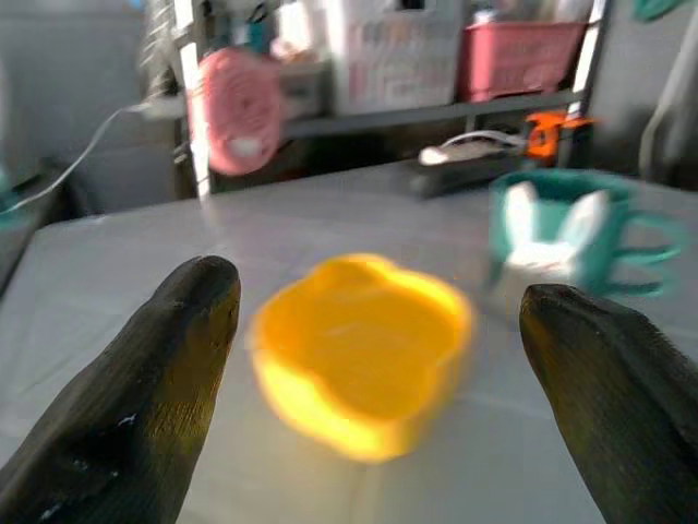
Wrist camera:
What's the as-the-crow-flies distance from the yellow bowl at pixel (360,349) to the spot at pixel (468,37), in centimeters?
67.8
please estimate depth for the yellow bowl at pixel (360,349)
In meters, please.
0.270
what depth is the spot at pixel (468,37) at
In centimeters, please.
75.3
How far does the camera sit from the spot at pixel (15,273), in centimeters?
43.3
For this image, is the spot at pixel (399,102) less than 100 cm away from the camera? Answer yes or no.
Yes
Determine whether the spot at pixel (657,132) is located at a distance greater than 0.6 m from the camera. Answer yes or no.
Yes
